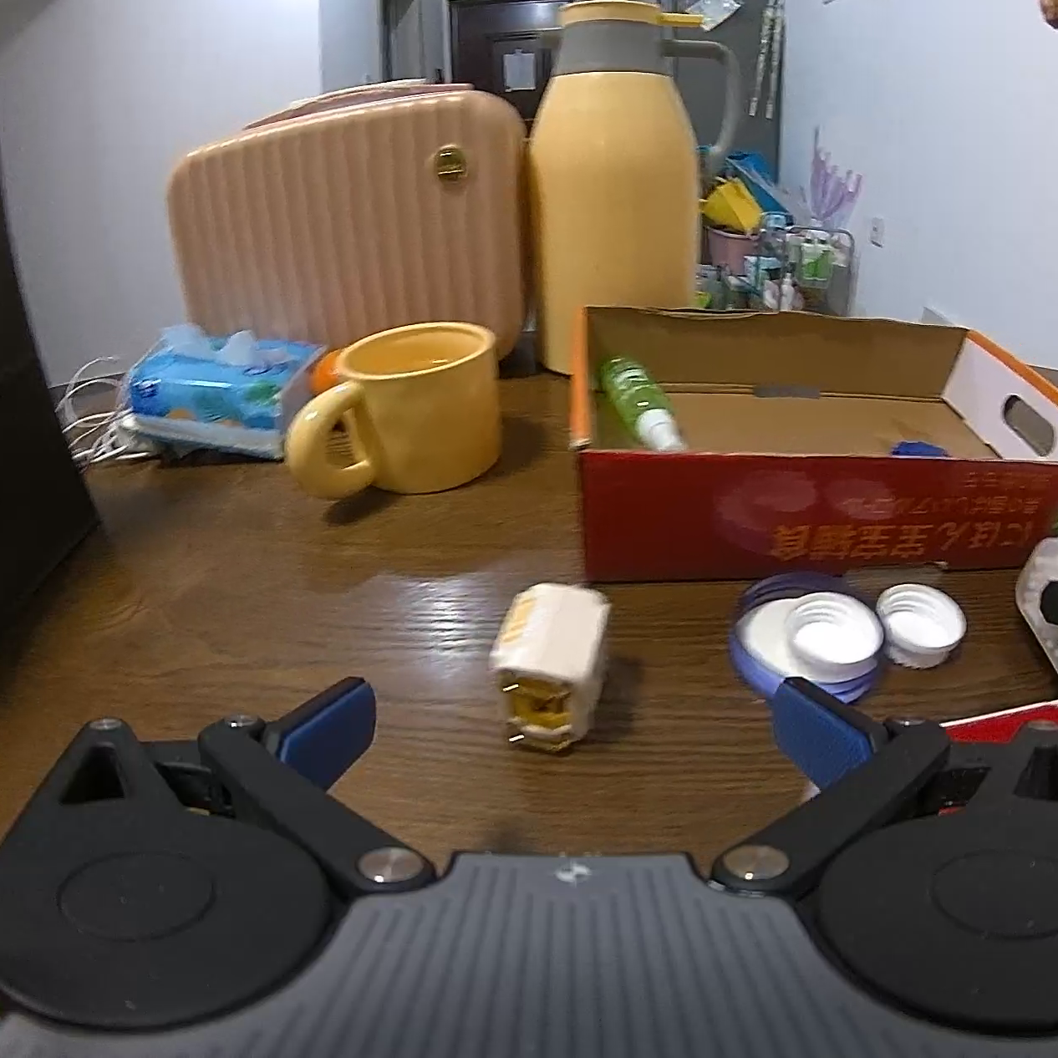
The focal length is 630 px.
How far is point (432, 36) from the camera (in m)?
3.174
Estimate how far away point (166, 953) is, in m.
0.038
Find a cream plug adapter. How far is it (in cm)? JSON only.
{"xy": [550, 658], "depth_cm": 20.4}
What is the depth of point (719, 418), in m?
0.434
